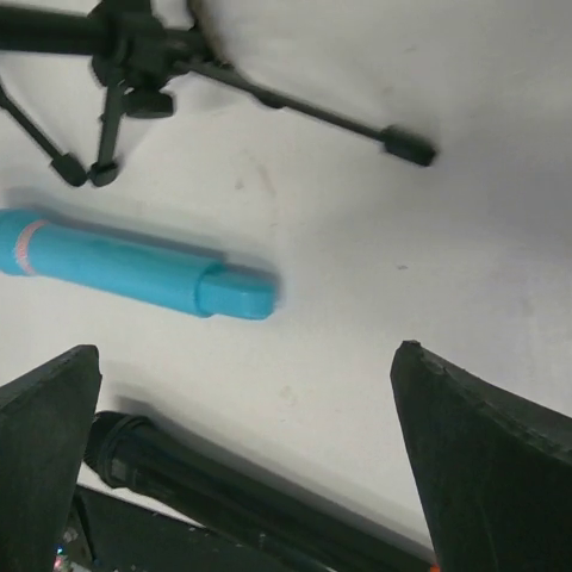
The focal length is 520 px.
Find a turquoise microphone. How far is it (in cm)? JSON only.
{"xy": [180, 280], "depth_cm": 27.1}
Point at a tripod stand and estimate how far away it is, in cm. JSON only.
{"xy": [155, 54], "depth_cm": 18.8}
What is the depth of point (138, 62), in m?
0.190
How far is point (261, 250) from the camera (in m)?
0.266
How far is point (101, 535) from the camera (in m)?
0.457
